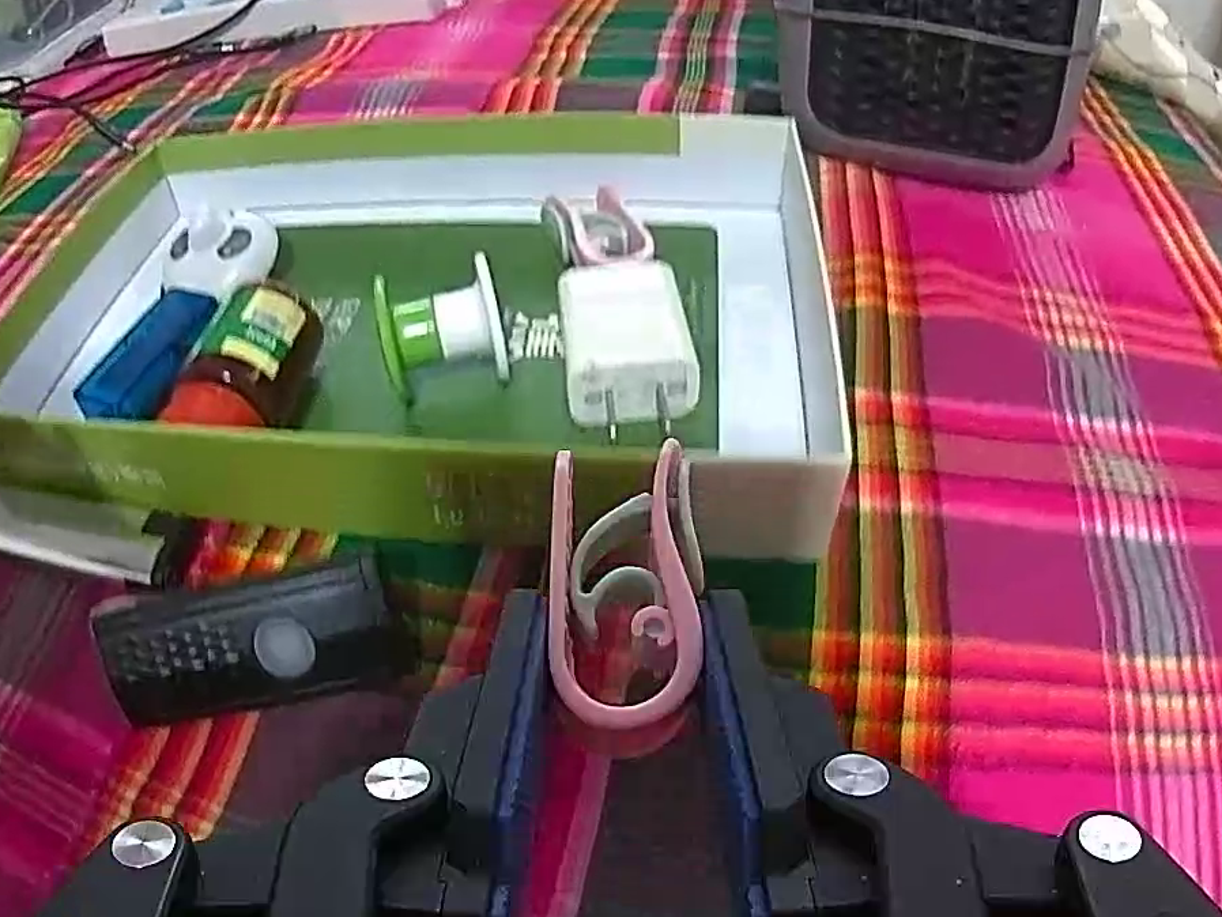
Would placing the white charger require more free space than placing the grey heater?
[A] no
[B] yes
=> [A] no
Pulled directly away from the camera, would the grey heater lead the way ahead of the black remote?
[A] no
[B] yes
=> [B] yes
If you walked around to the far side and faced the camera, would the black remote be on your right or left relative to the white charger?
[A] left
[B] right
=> [B] right
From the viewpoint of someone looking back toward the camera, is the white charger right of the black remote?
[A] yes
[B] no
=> [B] no
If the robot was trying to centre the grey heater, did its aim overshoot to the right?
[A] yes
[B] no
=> [B] no
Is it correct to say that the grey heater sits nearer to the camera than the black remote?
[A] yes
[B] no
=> [B] no
